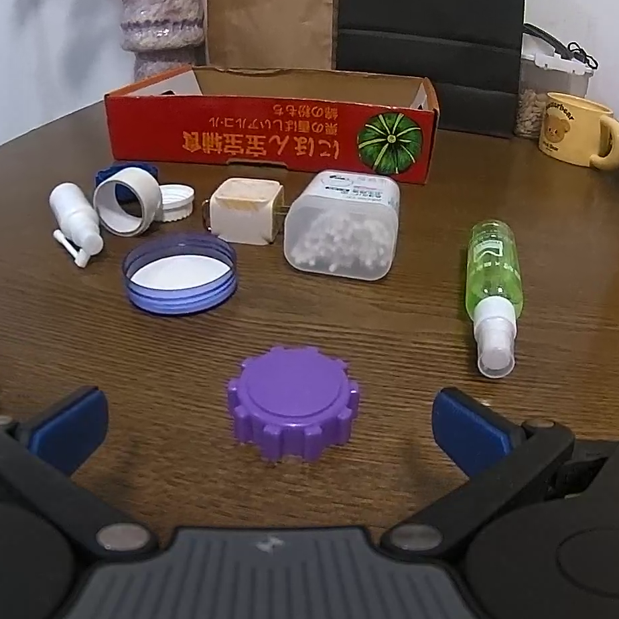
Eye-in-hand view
* **closer to camera (the box at column 302, row 120 vs the yellow bear mug at column 577, row 126):** the box
* **the purple cap at column 291, row 402 breadth:** 5.3 centimeters
* **camera depth of the purple cap at column 291, row 402:** 18.8 centimeters
